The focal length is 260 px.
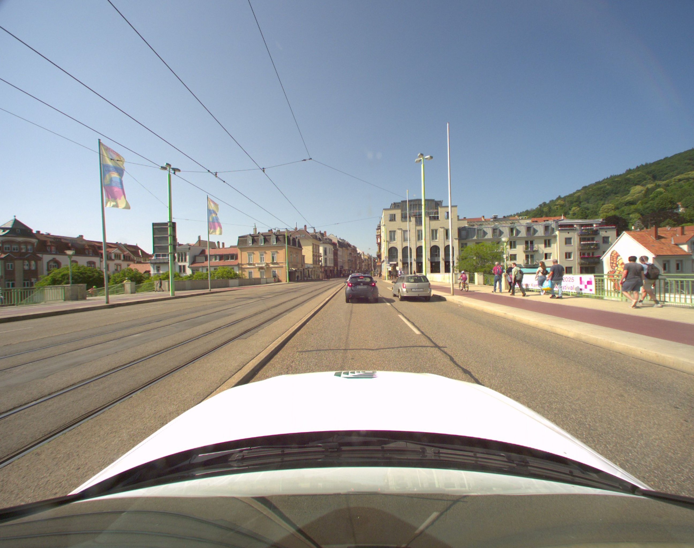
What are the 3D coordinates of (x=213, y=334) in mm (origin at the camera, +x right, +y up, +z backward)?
(-3484, -1548, -6528)

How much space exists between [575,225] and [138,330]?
223 ft

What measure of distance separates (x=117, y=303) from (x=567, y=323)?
21921mm

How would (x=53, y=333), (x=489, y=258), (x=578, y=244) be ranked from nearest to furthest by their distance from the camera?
1. (x=53, y=333)
2. (x=489, y=258)
3. (x=578, y=244)

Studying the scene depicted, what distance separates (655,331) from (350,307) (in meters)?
9.01

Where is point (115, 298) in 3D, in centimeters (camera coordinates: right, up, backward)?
(-1773, -196, -1950)

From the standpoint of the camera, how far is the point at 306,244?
7620 cm

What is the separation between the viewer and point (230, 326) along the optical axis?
24.8 ft

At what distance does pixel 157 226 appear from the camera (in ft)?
71.5

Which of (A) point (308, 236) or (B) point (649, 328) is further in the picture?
(A) point (308, 236)

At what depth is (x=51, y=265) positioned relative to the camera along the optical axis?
2526 inches

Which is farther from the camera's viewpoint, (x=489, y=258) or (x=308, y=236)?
(x=308, y=236)

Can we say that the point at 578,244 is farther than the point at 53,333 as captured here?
Yes

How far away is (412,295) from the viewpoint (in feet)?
43.3

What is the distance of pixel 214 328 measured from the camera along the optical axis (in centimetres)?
727

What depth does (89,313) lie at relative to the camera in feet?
43.2

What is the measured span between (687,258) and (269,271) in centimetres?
6863

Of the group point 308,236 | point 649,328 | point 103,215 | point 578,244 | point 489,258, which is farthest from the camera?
point 308,236

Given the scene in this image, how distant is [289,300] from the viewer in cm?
1535

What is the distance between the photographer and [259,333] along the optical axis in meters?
6.52

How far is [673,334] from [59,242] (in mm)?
102453

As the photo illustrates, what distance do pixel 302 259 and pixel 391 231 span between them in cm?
2559

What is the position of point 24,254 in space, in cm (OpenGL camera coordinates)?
(-7360, 395, -5834)
